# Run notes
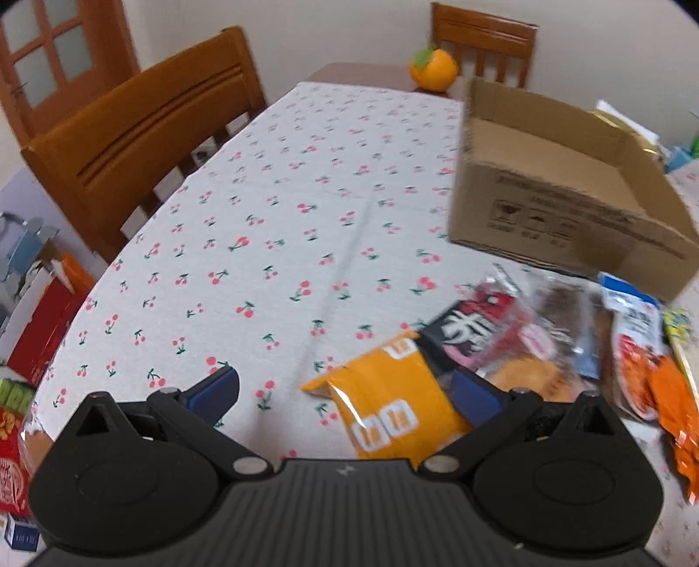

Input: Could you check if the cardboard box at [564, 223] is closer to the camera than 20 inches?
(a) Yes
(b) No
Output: (a)
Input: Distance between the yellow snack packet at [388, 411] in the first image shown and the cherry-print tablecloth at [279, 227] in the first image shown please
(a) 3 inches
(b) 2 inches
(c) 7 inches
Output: (c)
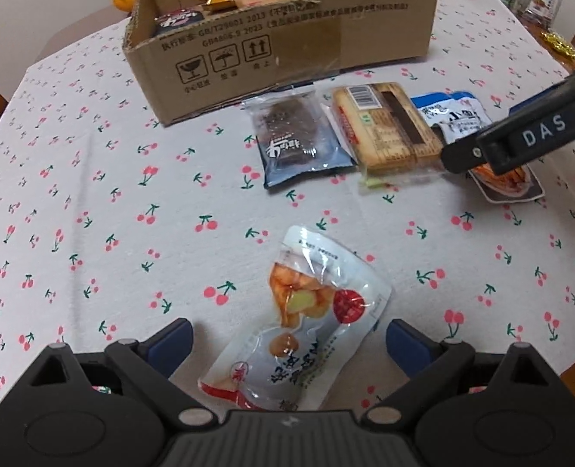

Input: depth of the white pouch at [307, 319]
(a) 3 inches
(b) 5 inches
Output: (b)
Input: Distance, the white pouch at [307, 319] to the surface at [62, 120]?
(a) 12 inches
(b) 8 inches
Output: (a)
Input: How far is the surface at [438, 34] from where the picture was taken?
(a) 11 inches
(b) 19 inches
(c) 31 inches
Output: (a)
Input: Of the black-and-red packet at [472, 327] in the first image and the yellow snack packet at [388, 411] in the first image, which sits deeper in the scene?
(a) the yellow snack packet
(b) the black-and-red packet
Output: (b)
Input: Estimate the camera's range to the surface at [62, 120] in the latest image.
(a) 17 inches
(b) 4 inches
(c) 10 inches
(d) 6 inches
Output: (c)
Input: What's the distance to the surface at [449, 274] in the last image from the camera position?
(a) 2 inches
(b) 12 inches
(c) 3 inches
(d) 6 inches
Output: (d)
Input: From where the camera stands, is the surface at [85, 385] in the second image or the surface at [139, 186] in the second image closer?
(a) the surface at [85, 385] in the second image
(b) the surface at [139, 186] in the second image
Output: (a)
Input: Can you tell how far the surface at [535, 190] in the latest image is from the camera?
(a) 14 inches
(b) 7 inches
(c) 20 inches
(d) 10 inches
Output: (b)
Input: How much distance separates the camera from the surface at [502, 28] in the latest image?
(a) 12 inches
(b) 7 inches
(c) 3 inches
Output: (a)
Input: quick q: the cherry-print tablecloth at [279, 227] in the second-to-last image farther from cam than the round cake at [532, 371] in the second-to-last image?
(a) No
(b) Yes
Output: (b)
